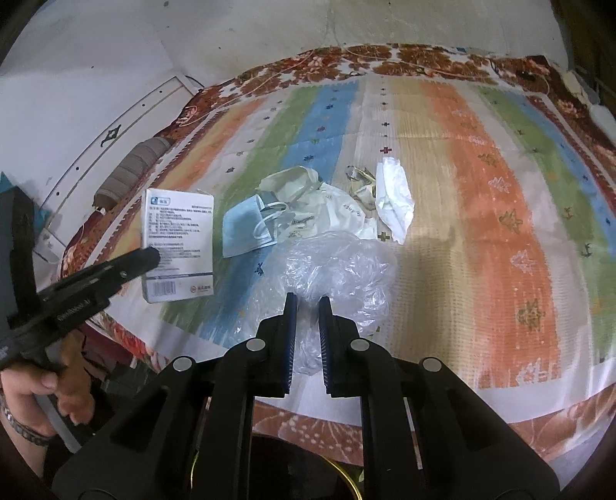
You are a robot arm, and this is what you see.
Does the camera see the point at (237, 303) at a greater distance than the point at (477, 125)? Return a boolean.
False
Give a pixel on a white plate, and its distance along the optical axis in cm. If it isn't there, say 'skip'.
skip
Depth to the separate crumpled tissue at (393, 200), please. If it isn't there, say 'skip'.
About 27.0 centimetres
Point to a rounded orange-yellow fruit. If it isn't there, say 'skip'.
skip
